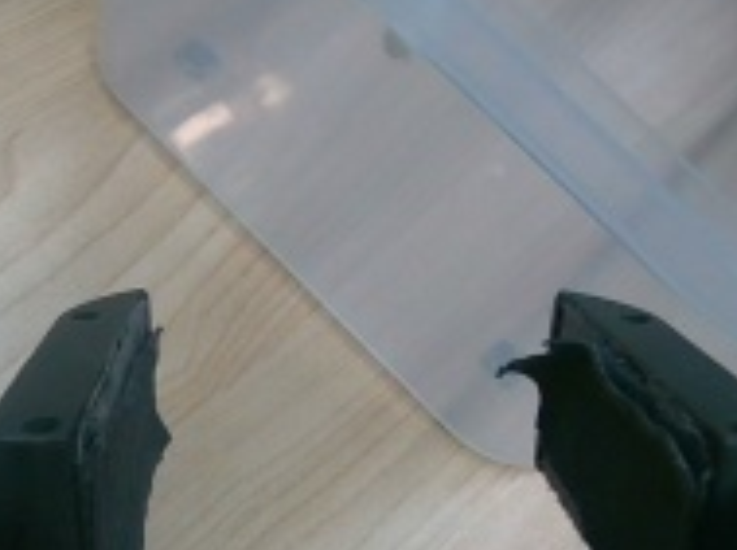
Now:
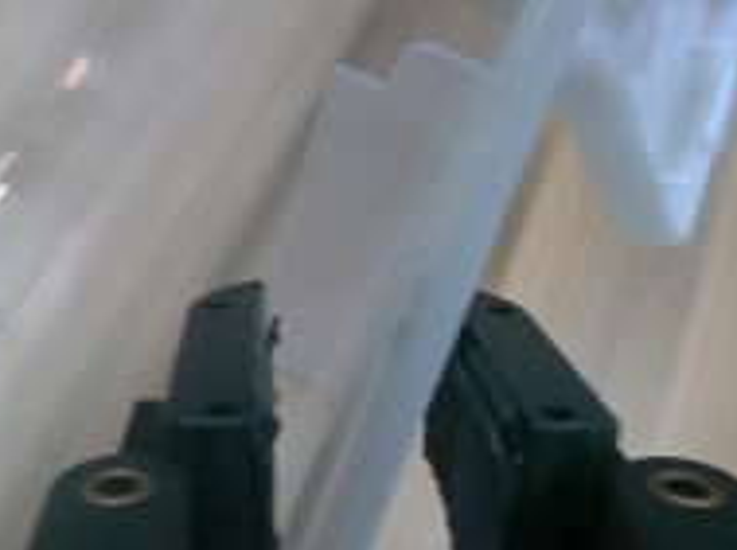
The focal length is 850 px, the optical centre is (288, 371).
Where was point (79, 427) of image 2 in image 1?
[539, 261]
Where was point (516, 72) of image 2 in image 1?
out of view
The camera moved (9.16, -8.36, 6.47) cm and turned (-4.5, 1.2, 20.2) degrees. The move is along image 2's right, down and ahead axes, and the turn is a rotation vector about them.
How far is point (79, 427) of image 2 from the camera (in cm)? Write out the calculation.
Same point in image 1: (539, 261)
Lens distortion: small
With the camera's turn undone = (539, 261) rotated by (4.5, -1.2, -20.2) degrees = (459, 116)
Disparity in x = 459 - 79 = 380 px
Pixels from centre = 459 - 288 = 171 px
Depth = (focal length · move right - pixels from centre · move ahead) / disparity = (850 · 9.16 - 171 · 6.47) / 380 = (7786 - 1106.37) / 380 = 6679.63 / 380 = 17.6 cm
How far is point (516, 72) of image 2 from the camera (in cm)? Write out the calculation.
Same point in image 1: out of view, so can't triangulate
Depth by eye ≈ 8.9 cm
